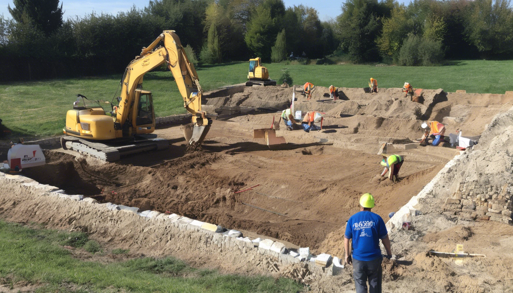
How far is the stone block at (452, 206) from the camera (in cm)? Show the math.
Edge pixels: (443, 206), (462, 205)
Real size ≈ 35.0 cm
Size in pixels = √((462 − 443)² + (206 − 205)²) = 19 px
Focal length ≈ 380 px
Distance from the camera = focal length × real size / size in pixels = 380 × 35.0 / 19 = 700.0 cm
